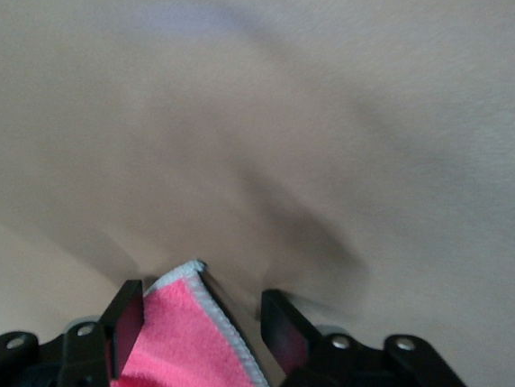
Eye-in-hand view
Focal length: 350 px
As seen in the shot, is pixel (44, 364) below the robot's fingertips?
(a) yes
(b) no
a
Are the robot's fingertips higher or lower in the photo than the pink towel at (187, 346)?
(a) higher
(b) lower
a
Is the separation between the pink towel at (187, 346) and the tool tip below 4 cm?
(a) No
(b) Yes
b
